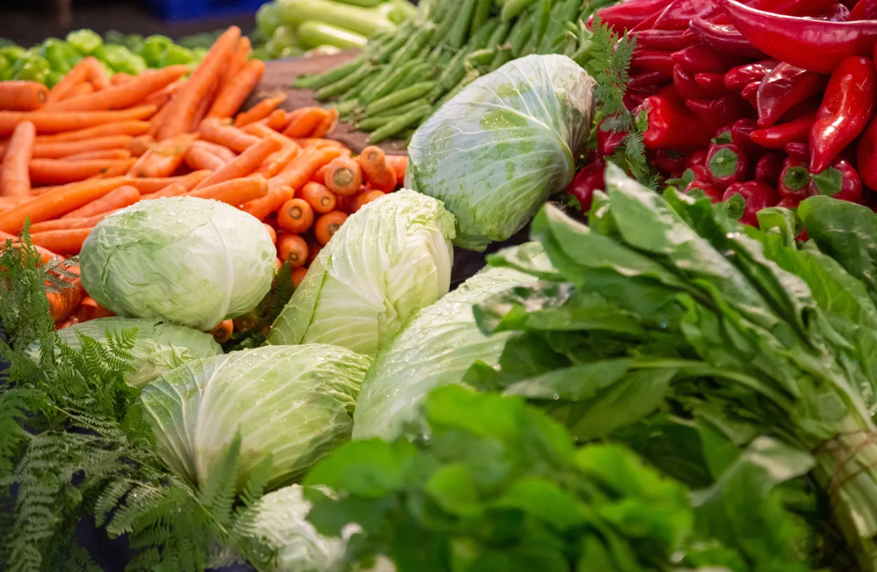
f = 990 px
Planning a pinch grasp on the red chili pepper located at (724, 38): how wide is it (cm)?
~3.2cm
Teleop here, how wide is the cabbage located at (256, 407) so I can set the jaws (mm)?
~147mm
